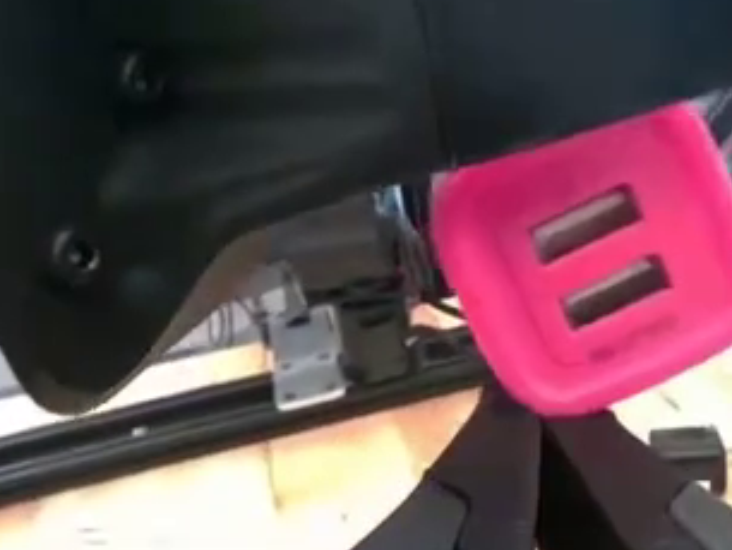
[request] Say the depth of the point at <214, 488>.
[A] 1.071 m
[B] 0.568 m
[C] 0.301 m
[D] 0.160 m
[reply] B
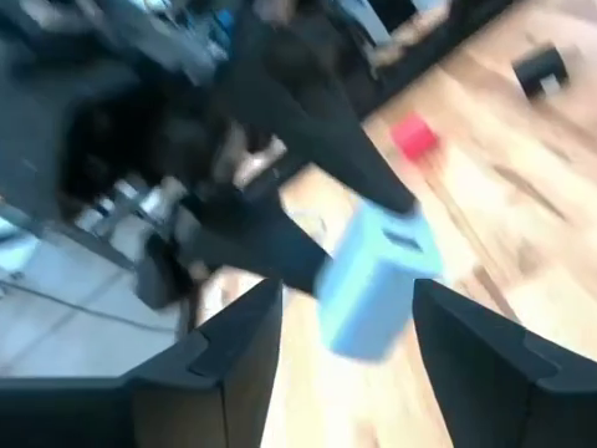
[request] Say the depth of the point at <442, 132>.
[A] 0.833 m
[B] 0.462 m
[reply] B
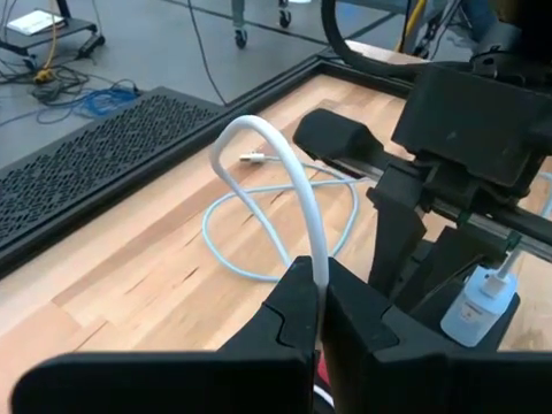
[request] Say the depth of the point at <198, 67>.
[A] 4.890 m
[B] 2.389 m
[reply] B
